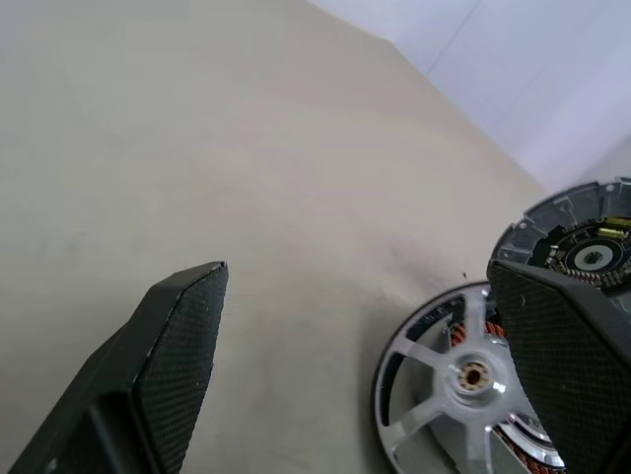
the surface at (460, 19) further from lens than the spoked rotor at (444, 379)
Yes

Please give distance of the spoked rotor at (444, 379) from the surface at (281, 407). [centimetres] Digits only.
6.1

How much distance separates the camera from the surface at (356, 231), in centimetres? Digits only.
24.5

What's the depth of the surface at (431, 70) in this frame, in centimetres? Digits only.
74.4

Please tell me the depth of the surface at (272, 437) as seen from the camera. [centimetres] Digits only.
13.3

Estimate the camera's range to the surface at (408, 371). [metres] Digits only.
0.160

